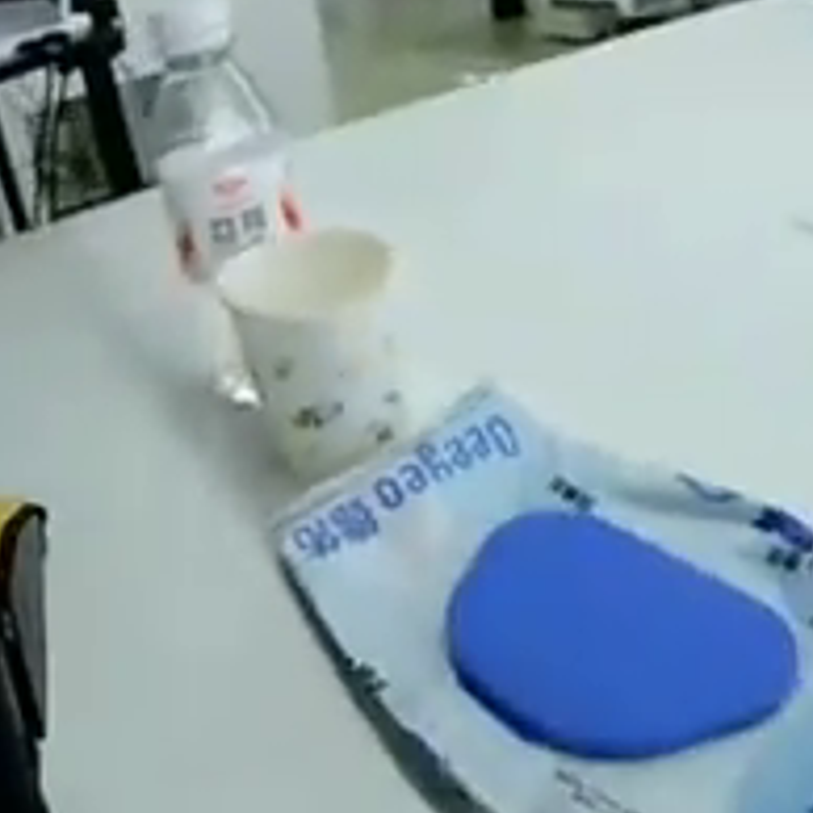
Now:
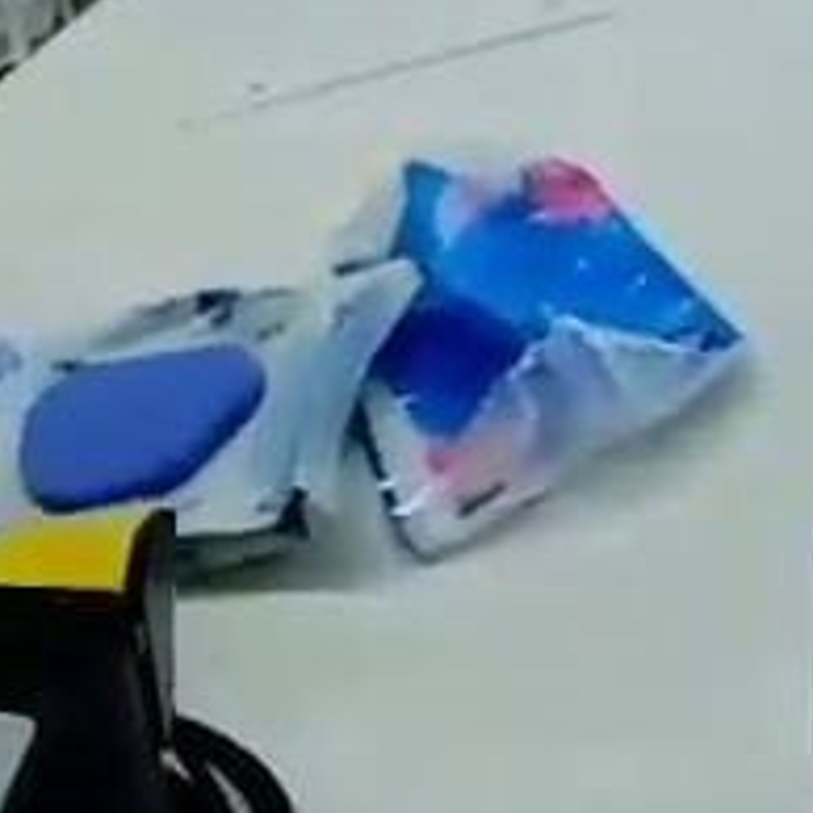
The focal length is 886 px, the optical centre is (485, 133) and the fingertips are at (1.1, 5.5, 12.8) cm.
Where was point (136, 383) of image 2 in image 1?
[637, 583]
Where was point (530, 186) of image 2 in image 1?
out of view
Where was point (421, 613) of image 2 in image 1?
out of view
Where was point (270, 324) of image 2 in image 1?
out of view
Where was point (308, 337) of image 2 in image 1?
out of view
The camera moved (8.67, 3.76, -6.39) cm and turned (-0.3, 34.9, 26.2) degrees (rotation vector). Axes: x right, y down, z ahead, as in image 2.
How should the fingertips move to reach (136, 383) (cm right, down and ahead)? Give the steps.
In image 1: (637, 583)
Lens distortion: large, but it mostly cancels out here
Corrected for the turn = (637, 583) rotated by (0.3, -34.9, -26.2) degrees = (288, 594)
Parallax in y = 594 - 383 = 211 px
Pixels from centre = 594 - 133 = 461 px
Depth = (focal length * move down - pixels from centre * move ahead) / parallax = (886 * 3.76 - 461 * (-6.39)) / 211 = (3331.36 - (-2945.79)) / 211 = 6277.15 / 211 = 29.7 cm
Right of the camera: about -12.8 cm
Down from the camera: about 9.2 cm
Offset = (right, down, depth) - fingertips = (-12.8, 9.2, 29.7) - (1.1, 5.5, 12.8) = (-13.9, 3.7, 16.9) cm
Is that point where the fingertips would close? no
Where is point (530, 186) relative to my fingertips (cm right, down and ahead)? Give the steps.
In image 1: out of view, so can't triangulate
Depth by eye: about 31.8 cm
Right of the camera = (x - centre x) * depth / focal length = (530 - 485) * 31.8 / 886 = 1.6 cm
Down from the camera = (y - centre y) * depth / focal length = (186 - 133) * 31.8 / 886 = 1.9 cm
Offset = (right, down, depth) - fingertips = (1.6, 1.9, 31.8) - (1.1, 5.5, 12.8) = (0.5, -3.6, 19.0) cm
Is that point where the fingertips would close? no
